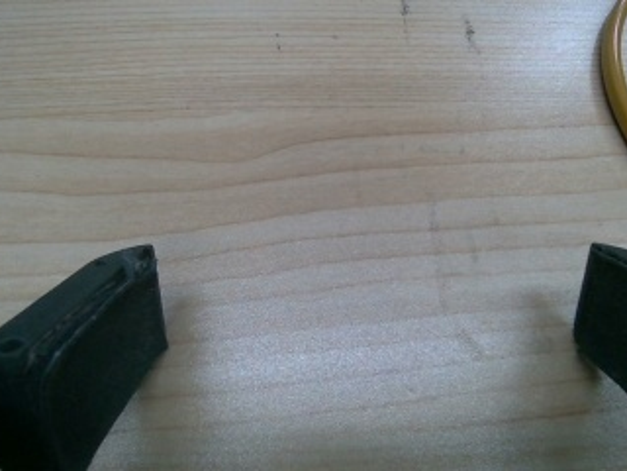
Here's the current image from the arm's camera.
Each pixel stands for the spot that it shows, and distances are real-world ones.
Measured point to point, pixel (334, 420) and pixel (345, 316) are 23 millimeters apart.
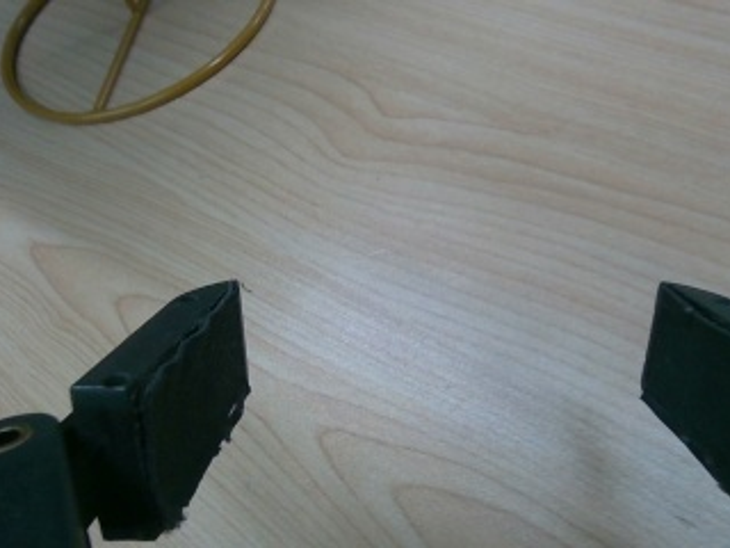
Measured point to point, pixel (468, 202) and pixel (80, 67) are 228 millimeters apart.
